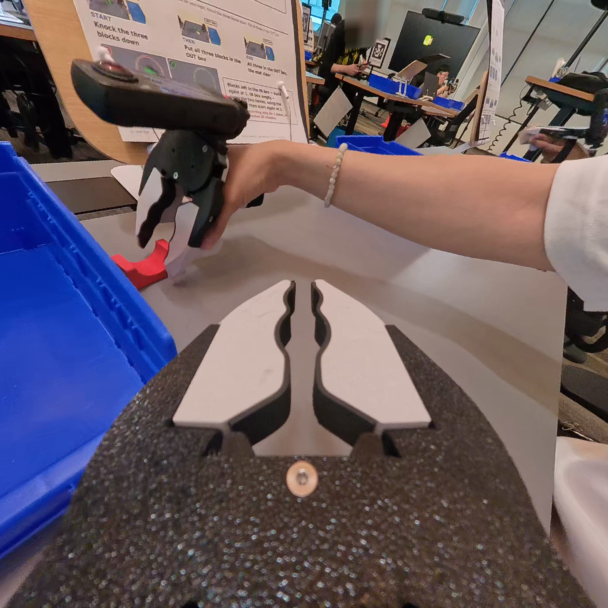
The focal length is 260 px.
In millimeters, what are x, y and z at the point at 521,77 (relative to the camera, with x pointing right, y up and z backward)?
(4075, 4247, -4788)

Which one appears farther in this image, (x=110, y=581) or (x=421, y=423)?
(x=421, y=423)

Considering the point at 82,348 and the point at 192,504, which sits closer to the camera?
the point at 192,504

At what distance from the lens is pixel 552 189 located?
0.680 ft

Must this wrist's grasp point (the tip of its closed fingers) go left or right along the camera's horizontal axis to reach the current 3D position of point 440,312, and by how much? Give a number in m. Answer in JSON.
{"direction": "right", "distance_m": 0.206}

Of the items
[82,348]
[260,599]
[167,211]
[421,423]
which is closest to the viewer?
[260,599]

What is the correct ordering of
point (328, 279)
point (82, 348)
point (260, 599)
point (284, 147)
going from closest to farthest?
point (260, 599) < point (82, 348) < point (284, 147) < point (328, 279)

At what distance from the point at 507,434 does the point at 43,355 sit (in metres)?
0.44

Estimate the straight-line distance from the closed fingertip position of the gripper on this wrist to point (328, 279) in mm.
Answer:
236

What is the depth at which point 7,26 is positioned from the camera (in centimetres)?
87.8

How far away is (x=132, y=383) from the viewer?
0.700ft

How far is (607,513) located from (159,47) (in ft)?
2.11

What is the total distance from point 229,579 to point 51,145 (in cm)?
246.7

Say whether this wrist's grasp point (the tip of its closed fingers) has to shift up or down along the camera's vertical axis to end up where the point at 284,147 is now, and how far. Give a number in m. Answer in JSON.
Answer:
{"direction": "up", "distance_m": 0.151}

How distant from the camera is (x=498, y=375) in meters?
0.32

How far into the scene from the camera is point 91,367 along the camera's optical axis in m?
0.21

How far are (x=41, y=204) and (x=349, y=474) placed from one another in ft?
1.04

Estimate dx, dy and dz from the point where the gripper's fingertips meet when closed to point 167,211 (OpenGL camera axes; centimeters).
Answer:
(-15.8, 9.7, -15.4)

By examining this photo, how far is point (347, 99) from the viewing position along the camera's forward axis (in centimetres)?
301.9

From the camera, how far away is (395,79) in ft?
10.03

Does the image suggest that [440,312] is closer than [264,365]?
No

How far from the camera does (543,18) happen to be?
4.38 m

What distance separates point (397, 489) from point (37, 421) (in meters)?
0.25

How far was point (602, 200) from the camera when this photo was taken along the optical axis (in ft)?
0.62

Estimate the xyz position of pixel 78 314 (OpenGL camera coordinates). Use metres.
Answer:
(-0.216, -0.010, -0.245)

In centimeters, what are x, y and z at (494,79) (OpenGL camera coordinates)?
(75.1, 88.5, -100.8)

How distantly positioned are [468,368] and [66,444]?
39.6 cm
